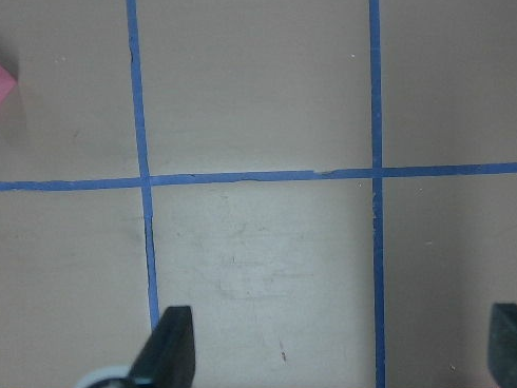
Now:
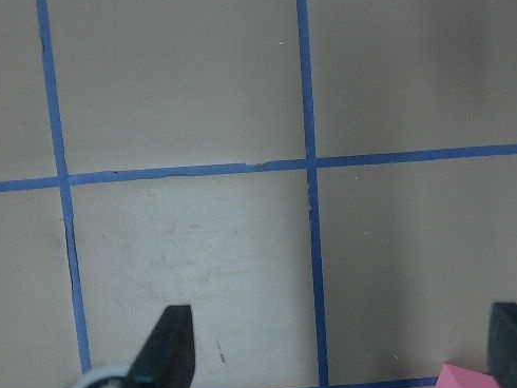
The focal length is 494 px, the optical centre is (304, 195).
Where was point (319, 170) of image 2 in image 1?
[384, 179]
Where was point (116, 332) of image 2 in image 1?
hidden
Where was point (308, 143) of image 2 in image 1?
[375, 153]
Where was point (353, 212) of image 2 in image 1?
[417, 222]
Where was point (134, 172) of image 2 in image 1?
[209, 175]
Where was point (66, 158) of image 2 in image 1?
[149, 160]
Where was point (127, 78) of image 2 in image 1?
[206, 87]
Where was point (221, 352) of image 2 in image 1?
[282, 351]
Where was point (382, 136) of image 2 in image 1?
[449, 148]
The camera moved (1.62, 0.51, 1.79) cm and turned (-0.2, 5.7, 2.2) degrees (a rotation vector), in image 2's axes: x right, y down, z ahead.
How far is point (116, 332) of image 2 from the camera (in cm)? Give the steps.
Match in image 1: hidden, so can't triangulate
Estimated depth: about 49.4 cm
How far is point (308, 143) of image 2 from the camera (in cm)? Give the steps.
Match in image 1: (375, 153)
Lens distortion: small
With the camera's turn undone = (375, 153) rotated by (0.2, -5.7, -2.2) degrees = (324, 150)
Parallax in x = 324 - 308 = 16 px
Pixels from centre = 324 - 304 = 20 px
Depth = (focal length * move right - pixels from centre * move ahead) / parallax = (494 * 1.62 - 20 * 1.79) / 16 = (800.28 - 35.8) / 16 = 764.48 / 16 = 47.8 cm
